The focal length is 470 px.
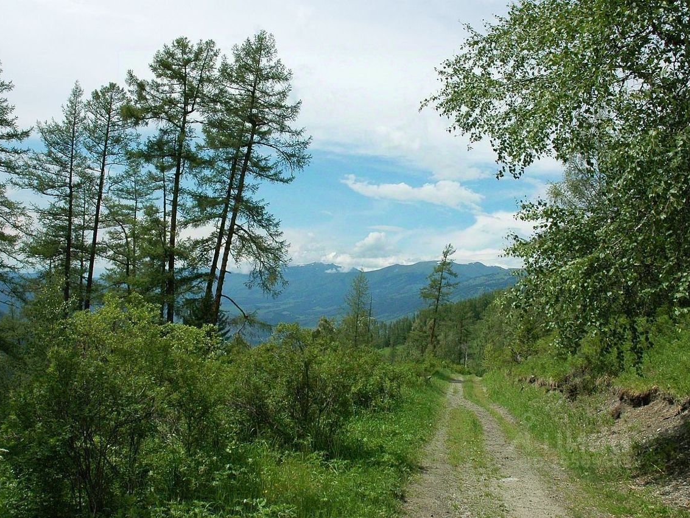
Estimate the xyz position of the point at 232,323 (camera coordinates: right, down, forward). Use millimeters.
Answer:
(-4667, 2654, 19101)

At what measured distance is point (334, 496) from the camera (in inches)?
270

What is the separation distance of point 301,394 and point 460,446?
17.0 ft

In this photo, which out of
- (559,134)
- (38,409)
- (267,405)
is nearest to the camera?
(38,409)

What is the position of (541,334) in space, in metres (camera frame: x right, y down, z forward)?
(13.40, 5.14, 32.34)

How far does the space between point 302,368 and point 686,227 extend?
6.84 m

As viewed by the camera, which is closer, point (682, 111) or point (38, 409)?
point (38, 409)

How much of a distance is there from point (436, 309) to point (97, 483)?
50062mm

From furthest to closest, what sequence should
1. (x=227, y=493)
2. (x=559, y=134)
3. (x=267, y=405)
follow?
(x=267, y=405) → (x=559, y=134) → (x=227, y=493)

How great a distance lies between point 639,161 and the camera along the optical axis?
6.16 m

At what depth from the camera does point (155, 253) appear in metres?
18.6

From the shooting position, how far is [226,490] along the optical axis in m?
6.60

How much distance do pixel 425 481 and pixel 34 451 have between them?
6577 millimetres

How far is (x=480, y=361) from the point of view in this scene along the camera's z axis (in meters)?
67.6

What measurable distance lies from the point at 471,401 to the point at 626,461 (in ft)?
54.4

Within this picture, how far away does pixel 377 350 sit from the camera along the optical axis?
943 inches

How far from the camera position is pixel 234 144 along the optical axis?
59.6 feet

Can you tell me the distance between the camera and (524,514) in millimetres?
7111

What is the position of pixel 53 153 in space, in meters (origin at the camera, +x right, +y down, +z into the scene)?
(-13.38, -4.81, 20.93)

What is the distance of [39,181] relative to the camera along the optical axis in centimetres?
2054

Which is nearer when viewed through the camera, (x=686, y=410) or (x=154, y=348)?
(x=154, y=348)

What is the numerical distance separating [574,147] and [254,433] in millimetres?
8024

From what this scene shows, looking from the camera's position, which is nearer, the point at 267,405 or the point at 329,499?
the point at 329,499
